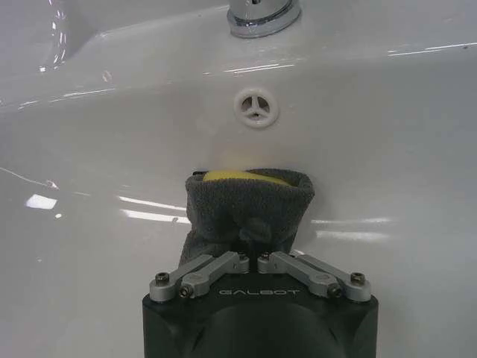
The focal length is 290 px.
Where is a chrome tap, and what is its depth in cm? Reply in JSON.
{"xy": [258, 14], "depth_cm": 17.9}
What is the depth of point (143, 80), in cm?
19.4
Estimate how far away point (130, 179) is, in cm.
24.7
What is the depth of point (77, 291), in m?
0.249
